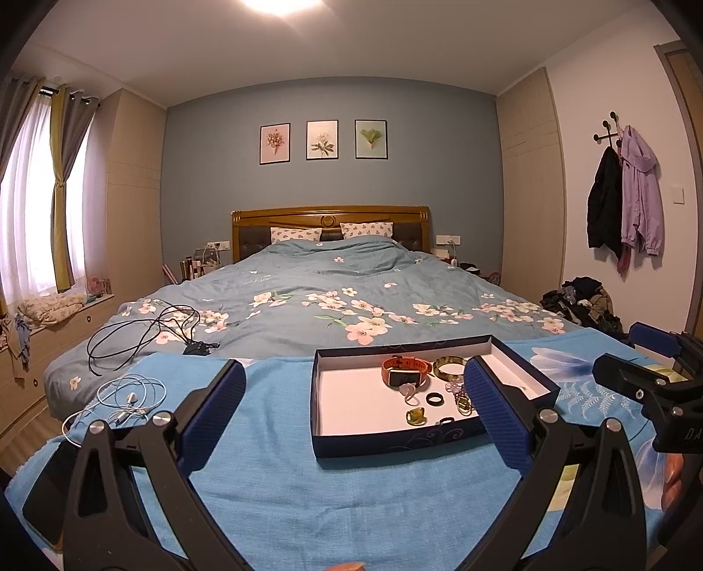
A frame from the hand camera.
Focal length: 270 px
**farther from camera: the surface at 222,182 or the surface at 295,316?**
surface at 222,182

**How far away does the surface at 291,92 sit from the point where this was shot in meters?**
2.1

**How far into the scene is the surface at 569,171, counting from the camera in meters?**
1.4

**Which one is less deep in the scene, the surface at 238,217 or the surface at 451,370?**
surface at 451,370

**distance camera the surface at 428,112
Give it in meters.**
2.2

